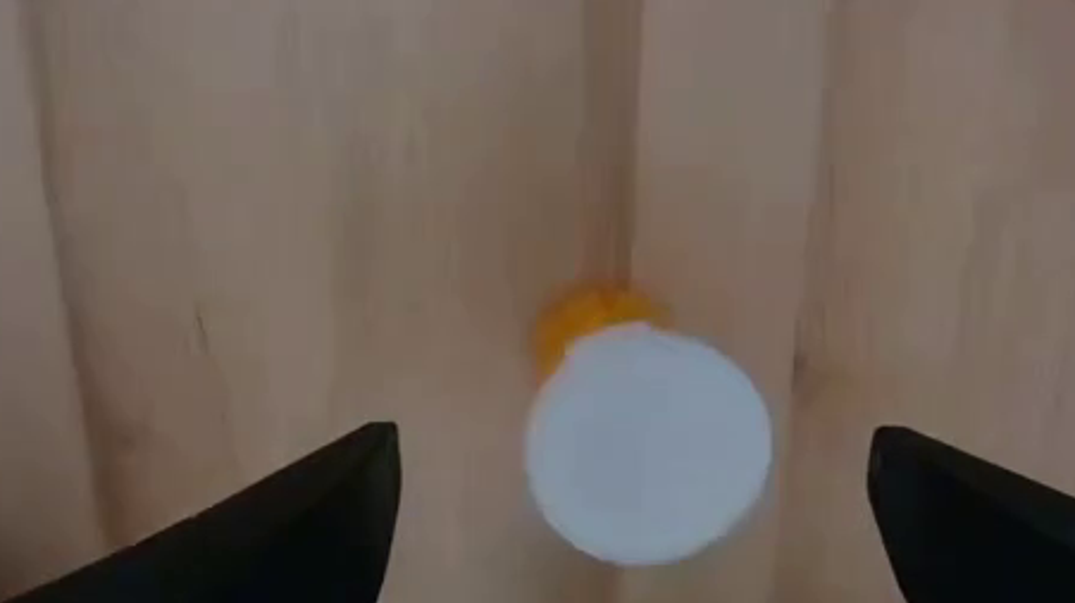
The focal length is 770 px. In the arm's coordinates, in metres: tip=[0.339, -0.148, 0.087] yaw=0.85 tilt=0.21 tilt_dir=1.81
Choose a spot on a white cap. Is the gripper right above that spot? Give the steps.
White cap: at (649, 444)
Going straight down, the gripper lands at: (617, 411)
Error right in the picture ≈ 0.006 m
Error up in the picture ≈ -0.007 m
Picture right, in the arm's axes = (cos(yaw), sin(yaw)) = (cos(0.85), sin(0.85)) = (0.660, 0.751)
Picture up, in the arm's axes = (-sin(yaw), cos(yaw)) = (-0.751, 0.660)
Move = error right × picture right + error up × picture up = 0.006 × (0.660, 0.751) + (-0.007) × (-0.751, 0.660) = (0.009, 0.000) m
Target = tip + move = (0.339, -0.148) + (0.009, 0.000) = (0.348, -0.148) m
Length of the move = √(0.009² + 0.000²) = 0.009 m
Lined up (within 0.02 m)? 0.009 < 0.02, so yes
